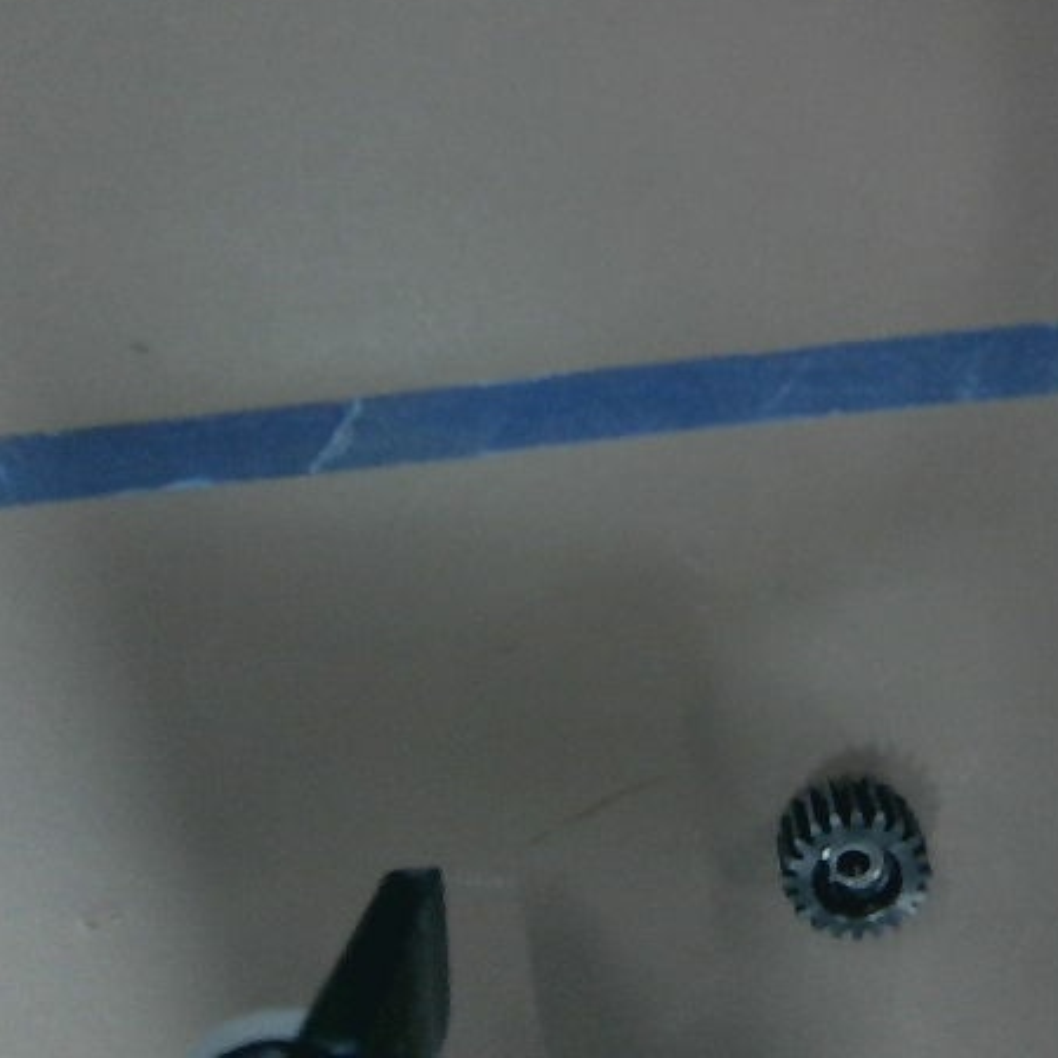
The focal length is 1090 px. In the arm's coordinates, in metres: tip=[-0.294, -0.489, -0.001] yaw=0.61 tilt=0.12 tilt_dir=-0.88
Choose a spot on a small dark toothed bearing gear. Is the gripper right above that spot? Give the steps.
Small dark toothed bearing gear: at (851, 847)
Spot straight below the gripper: (762, 852)
Gap right in the picture ≈ 0.012 m
Gap up in the picture ≈ 0.004 m
Picture right, in the arm's axes = (cos(yaw), sin(yaw)) = (cos(0.61), sin(0.61)) = (0.820, 0.573)
Picture up, in the arm's axes = (-sin(yaw), cos(yaw)) = (-0.573, 0.820)
Move = gap right × picture right + gap up × picture up = 0.012 × (0.820, 0.573) + 0.004 × (-0.573, 0.820) = (0.008, 0.010) m
Target = tip + move = (-0.294, -0.489) + (0.008, 0.010) = (-0.286, -0.479) m
Distance to move = √(0.008² + 0.010²) = 0.013 m
Lined up (within 0.02 m)? 0.013 < 0.02, so yes
